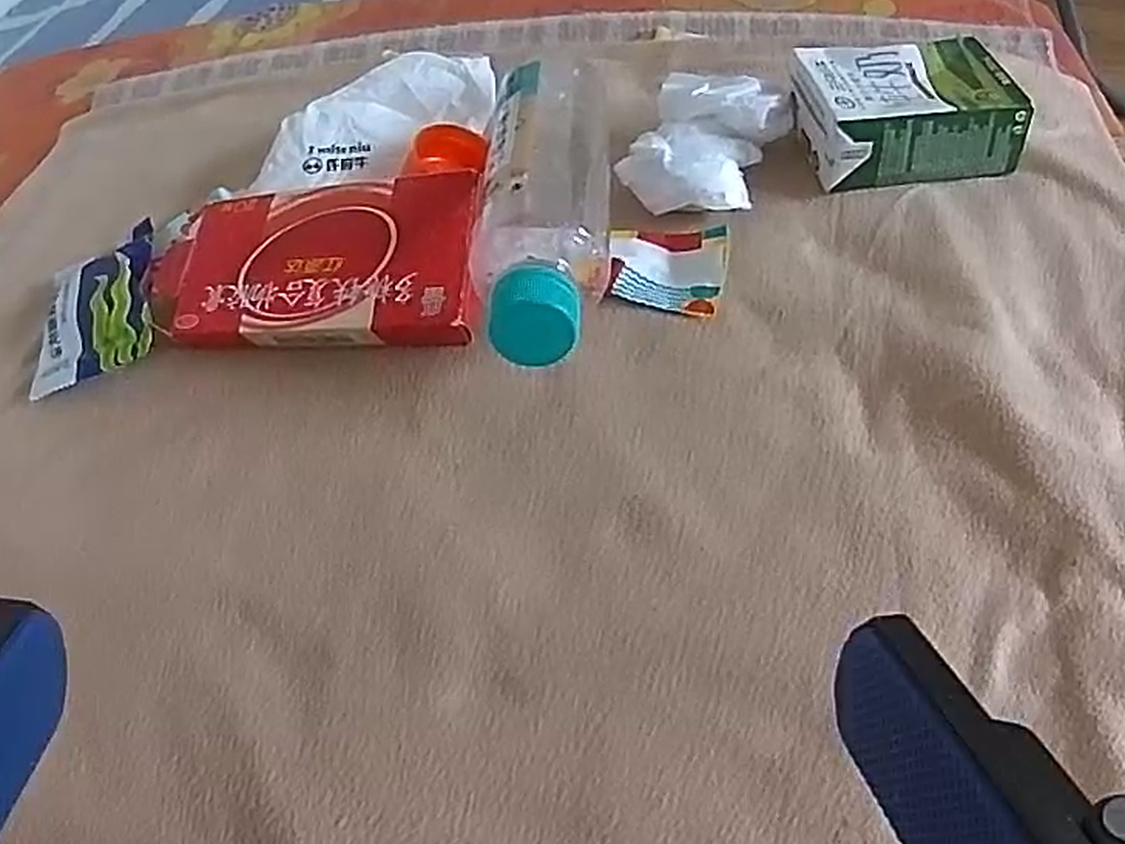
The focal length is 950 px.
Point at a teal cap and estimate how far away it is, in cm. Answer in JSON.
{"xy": [533, 313], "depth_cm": 32.6}
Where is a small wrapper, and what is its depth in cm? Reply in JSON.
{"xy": [667, 267], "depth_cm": 39.4}
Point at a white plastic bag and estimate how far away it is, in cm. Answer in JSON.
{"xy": [378, 113], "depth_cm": 48.7}
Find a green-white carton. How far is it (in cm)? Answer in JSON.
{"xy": [914, 113], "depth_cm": 37.4}
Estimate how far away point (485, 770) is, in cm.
26.1
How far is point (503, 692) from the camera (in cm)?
27.8
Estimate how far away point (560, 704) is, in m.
0.271
